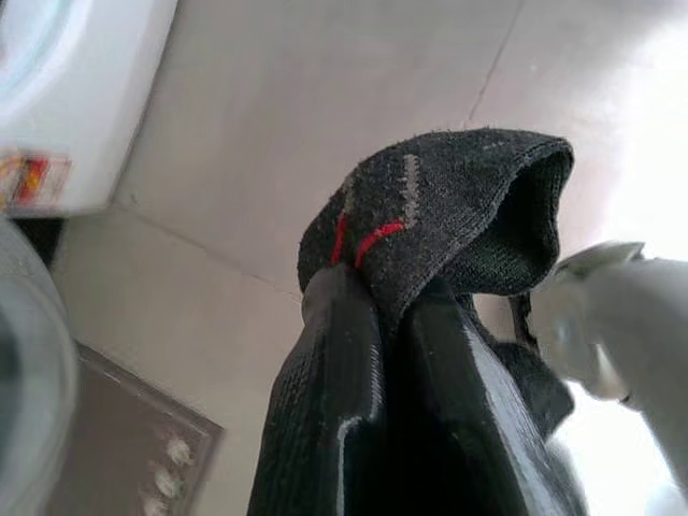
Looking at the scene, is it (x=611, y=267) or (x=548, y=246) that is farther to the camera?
(x=611, y=267)

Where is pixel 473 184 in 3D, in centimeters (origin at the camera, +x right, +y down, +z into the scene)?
(2.4, -1.4, 8.3)

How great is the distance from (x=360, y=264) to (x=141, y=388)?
88.9cm

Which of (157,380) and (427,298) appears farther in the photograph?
(157,380)

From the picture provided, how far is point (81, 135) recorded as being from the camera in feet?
2.043

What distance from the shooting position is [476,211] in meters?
0.080

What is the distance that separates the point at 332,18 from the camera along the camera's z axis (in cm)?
67.3

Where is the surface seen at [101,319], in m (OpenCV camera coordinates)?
(-0.488, 0.119, 0.858)

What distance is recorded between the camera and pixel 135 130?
0.760m

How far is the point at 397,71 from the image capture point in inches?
26.16

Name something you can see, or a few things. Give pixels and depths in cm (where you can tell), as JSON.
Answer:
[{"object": "tiled floor", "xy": [323, 98]}, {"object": "black sock", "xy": [450, 210], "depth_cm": 8.2}]

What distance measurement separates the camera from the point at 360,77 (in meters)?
0.675

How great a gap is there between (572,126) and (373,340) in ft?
2.192

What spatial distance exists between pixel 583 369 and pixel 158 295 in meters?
0.754

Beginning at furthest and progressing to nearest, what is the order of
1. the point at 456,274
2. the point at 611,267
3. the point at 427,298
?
the point at 611,267
the point at 456,274
the point at 427,298

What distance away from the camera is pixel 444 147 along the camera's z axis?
93 mm

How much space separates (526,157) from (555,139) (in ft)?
0.034

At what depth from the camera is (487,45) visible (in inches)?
25.07
